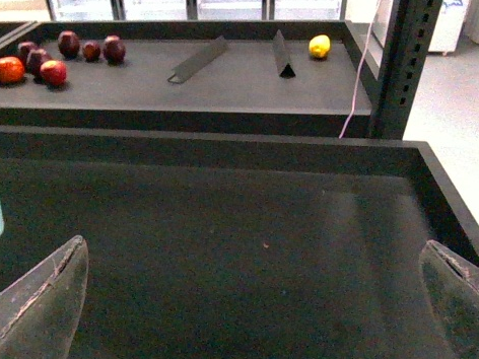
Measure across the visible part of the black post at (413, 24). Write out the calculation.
Physical span ≈ 7.0 cm
Edge pixels: (391, 17), (432, 30)
Span in pixels = √((432 - 391)² + (30 - 17)²) = 43 px
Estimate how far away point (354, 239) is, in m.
0.654
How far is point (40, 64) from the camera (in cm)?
122.2
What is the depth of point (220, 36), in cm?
150.0
